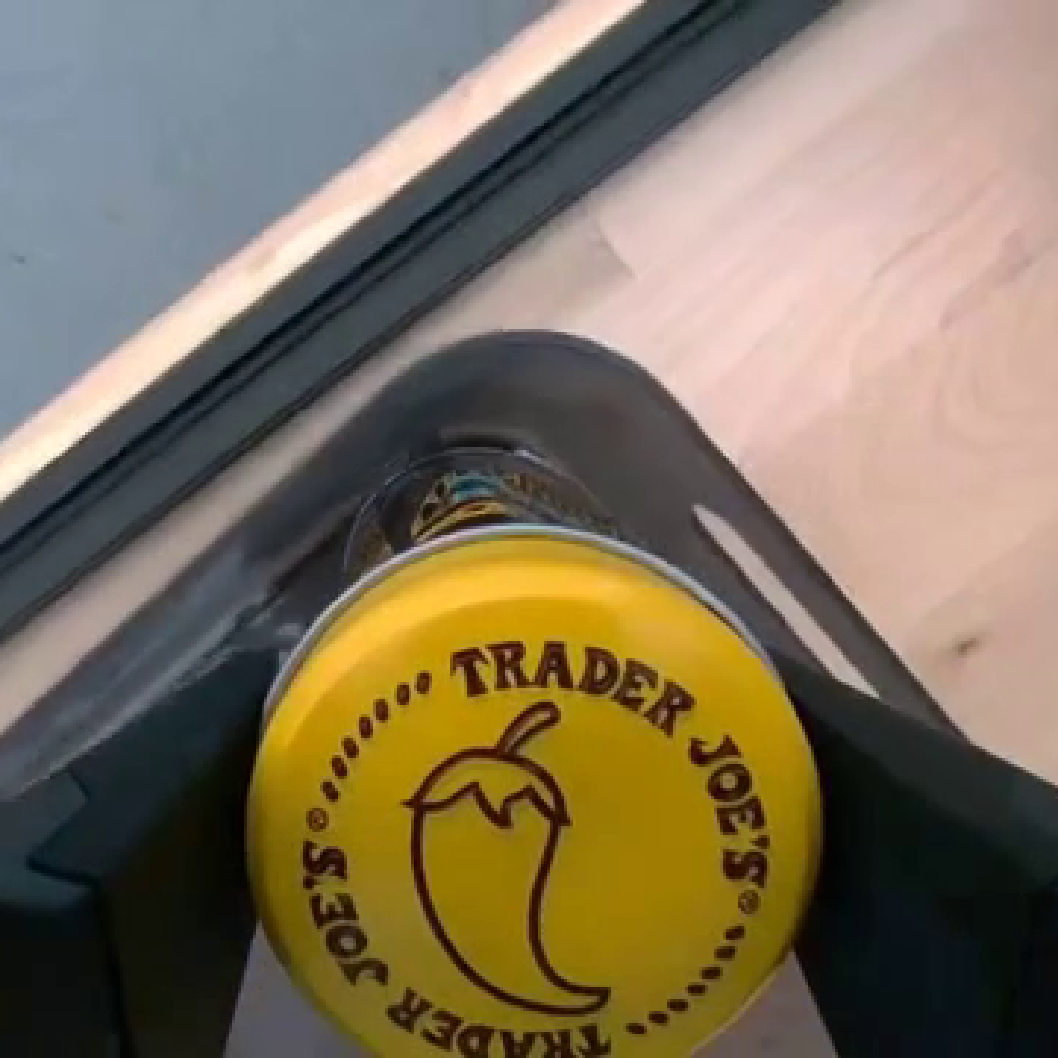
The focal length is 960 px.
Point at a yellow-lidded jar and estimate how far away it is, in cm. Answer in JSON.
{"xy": [533, 794], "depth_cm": 7.4}
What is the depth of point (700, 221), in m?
0.190
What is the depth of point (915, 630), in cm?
19.9
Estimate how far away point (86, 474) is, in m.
0.179
